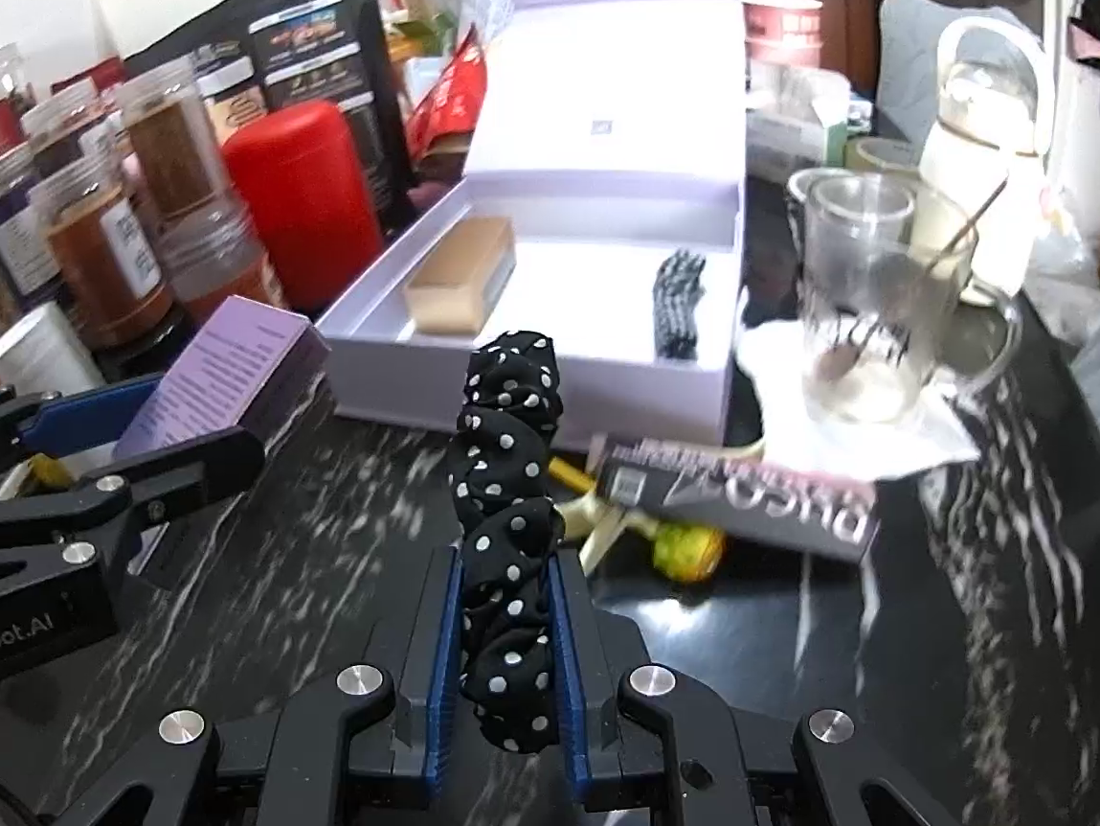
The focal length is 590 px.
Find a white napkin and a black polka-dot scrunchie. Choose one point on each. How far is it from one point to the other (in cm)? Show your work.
White napkin: pixel (930, 436), depth ≈ 24.7 cm
Black polka-dot scrunchie: pixel (499, 449), depth ≈ 13.0 cm
Difference across the image ≈ 22.0 cm
Depth difference = 24.7 - 13.0 = 11.7 cm
Total distance = √(difference across the image² + depth difference²) = √(22.0² + 11.7²) = 24.9 cm
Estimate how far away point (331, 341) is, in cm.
30.8
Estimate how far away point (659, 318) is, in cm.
32.3
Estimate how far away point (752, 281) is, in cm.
37.7
